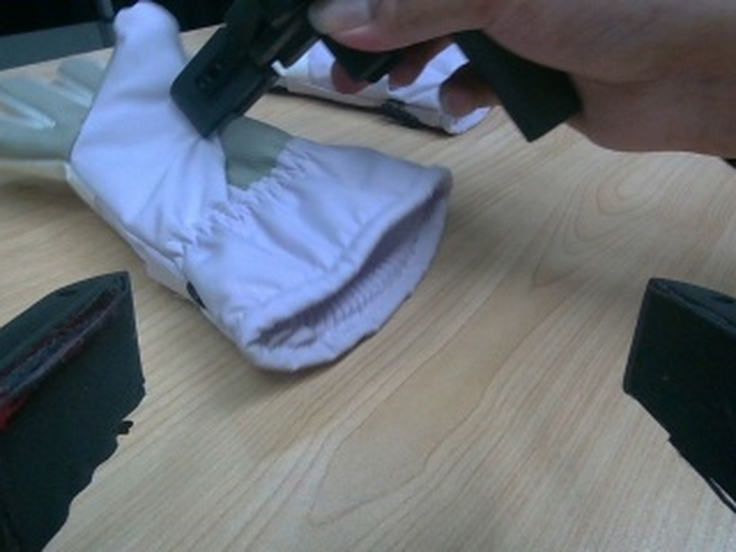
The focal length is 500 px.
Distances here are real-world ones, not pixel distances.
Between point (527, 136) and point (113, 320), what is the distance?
150mm

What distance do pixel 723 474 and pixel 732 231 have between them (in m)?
0.22

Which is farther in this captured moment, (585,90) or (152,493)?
(585,90)

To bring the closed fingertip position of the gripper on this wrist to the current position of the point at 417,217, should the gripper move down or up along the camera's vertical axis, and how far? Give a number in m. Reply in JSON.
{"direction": "up", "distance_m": 0.030}

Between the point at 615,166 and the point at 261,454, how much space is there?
25.9 centimetres

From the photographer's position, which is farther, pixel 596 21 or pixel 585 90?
pixel 585 90

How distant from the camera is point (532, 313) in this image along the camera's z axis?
194mm

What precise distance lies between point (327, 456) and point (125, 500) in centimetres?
5.5

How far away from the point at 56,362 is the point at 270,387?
99mm

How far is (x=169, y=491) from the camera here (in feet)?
0.43

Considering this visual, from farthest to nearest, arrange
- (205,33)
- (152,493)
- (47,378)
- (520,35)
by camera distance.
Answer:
(205,33)
(520,35)
(152,493)
(47,378)

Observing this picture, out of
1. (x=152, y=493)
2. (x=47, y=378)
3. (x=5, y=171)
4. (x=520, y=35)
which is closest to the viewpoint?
(x=47, y=378)

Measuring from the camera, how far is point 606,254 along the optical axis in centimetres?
22.8

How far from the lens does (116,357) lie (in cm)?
7.9

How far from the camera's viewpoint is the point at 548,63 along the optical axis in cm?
16.0

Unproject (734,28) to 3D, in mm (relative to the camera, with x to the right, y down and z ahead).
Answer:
(95, -64, 136)

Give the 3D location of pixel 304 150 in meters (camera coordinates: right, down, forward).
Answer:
(-0.026, -0.052, 0.205)

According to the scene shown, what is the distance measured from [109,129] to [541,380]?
0.20 metres

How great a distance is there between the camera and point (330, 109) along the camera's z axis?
0.35 meters

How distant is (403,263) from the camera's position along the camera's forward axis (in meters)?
0.20

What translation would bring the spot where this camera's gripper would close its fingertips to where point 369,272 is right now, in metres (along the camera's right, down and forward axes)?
(-0.002, -0.009, 0.069)

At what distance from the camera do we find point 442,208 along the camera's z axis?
0.21 metres

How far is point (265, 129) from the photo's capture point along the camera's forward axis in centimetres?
21.4

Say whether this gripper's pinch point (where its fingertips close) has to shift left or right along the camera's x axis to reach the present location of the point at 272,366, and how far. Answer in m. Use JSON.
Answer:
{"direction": "left", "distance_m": 0.032}

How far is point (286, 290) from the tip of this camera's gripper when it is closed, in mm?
53

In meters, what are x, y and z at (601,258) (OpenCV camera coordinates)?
(0.102, -0.008, 0.225)

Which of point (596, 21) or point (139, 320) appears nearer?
point (596, 21)
